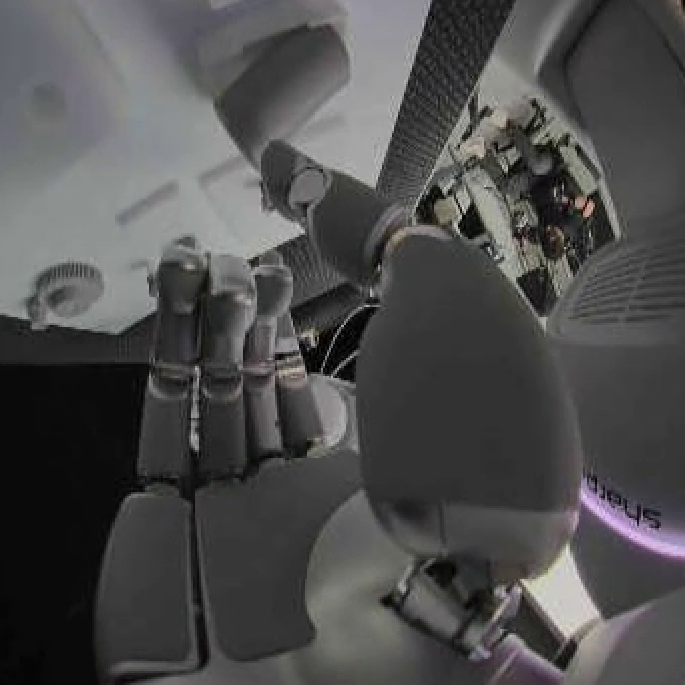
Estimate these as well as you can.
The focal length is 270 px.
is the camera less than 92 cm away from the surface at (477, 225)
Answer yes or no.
No

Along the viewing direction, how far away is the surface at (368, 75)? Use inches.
5

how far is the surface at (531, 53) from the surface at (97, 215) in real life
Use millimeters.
407

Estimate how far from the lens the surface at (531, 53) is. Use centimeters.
17

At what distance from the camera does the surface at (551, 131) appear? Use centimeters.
150

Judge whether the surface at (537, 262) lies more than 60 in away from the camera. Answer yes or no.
Yes

